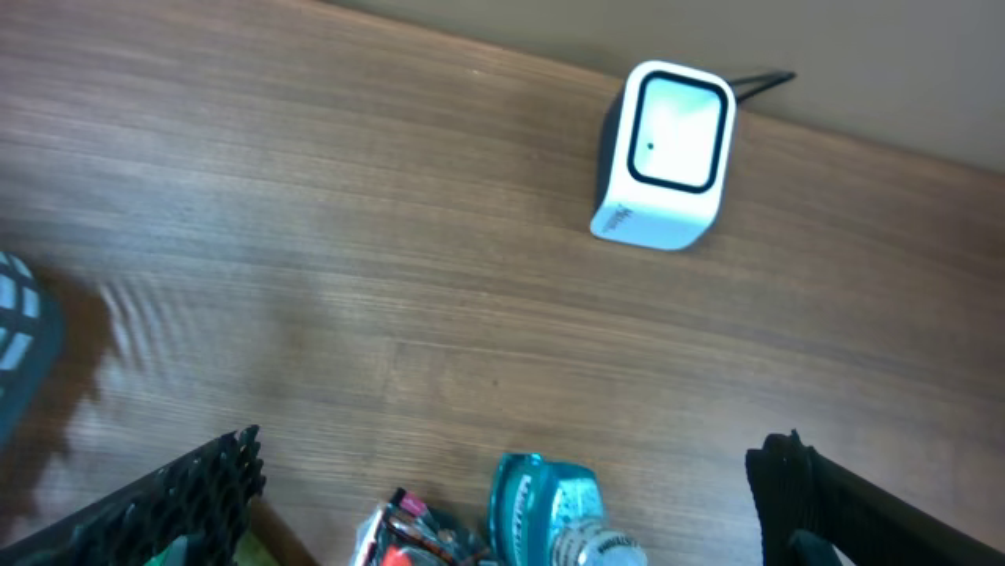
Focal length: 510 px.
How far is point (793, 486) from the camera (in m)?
0.082
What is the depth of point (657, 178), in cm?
37.7
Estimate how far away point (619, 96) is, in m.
0.389
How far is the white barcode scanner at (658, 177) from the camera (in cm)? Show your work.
True size ≈ 13.8 cm
Edge pixels: (647, 245), (678, 66)
Size in pixels = √((678 - 647)² + (245 - 66)²) = 182 px
Depth = focal length × true size / size in pixels = 510 × 13.8 / 182 = 38.7 cm
